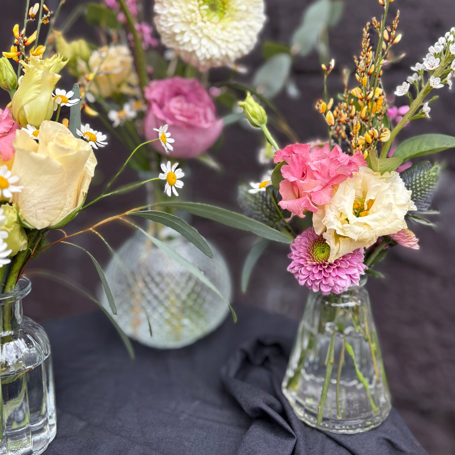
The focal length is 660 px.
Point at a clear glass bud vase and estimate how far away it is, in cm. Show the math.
Pixel: (337, 366)
Endpoints: (335, 295), (340, 432)
Apparent size = sqrt((340 - 335)^2 + (432 - 295)^2) = 137 px
Real size ≈ 11.1 cm
Depth = focal length * real size / apparent size = 660 * 11.1 / 137 = 53.5 cm
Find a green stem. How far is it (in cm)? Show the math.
Pixel: (328, 369)
Endpoints: (319, 424), (339, 306)
Apparent size = sqrt((339 - 319)^2 + (424 - 306)^2) = 120 px
Real size ≈ 9.4 cm
Depth = focal length * real size / apparent size = 660 * 9.4 / 120 = 51.7 cm
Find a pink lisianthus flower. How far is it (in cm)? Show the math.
Pixel: (313, 174)
Endpoints: (280, 194), (359, 152)
Apparent size = sqrt((359 - 280)^2 + (194 - 152)^2) = 89 px
Real size ≈ 6.1 cm
Depth = focal length * real size / apparent size = 660 * 6.1 / 89 = 45.2 cm
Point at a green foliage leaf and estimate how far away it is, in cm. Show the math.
Pixel: (229, 219)
Endpoints: (154, 204), (291, 241)
Apparent size = sqrt((291 - 154)^2 + (241 - 204)^2) = 142 px
Real size ≈ 10.1 cm
Depth = focal length * real size / apparent size = 660 * 10.1 / 142 = 46.9 cm
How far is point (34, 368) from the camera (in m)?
0.485
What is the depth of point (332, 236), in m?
0.448
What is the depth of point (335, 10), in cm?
71.4
